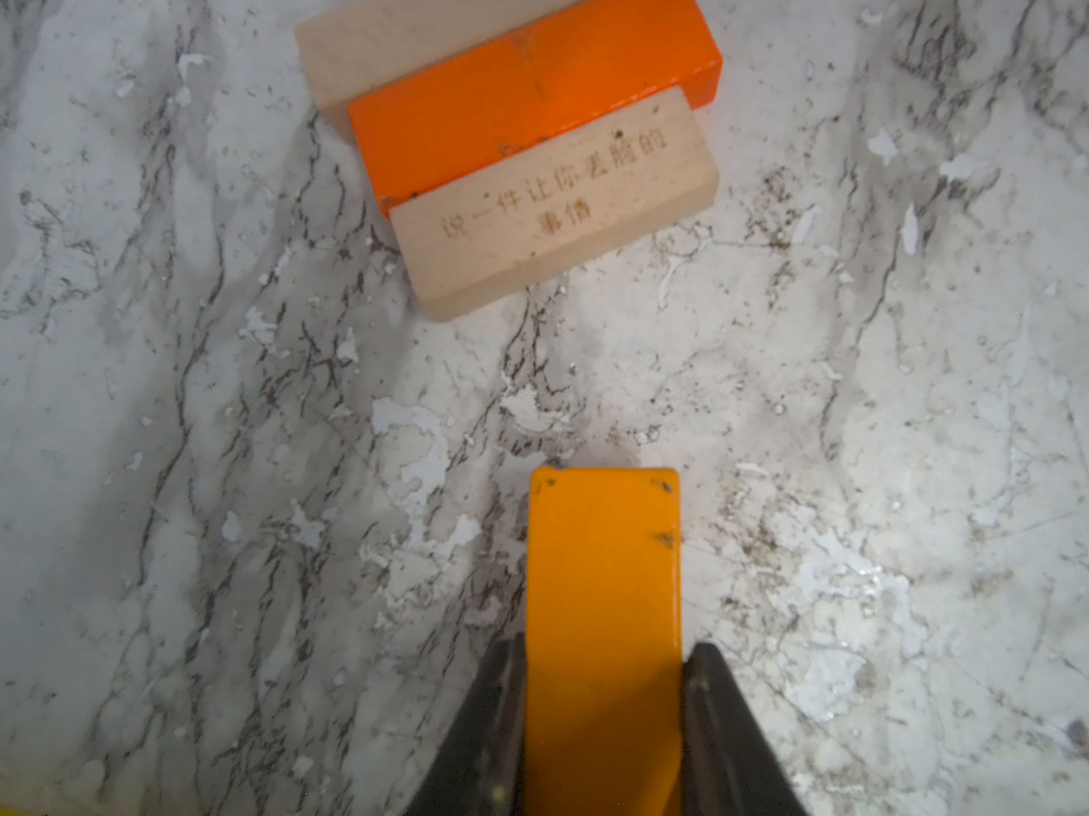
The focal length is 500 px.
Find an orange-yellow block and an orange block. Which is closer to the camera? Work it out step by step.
Orange-yellow block: at (604, 516), depth ≈ 8.8 cm
Orange block: at (628, 43), depth ≈ 12.4 cm
Comparison: 8.8 < 12.4
Closer to the camera: orange-yellow block
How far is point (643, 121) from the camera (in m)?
0.121
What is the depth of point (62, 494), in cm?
13.0
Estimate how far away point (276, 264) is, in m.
0.136
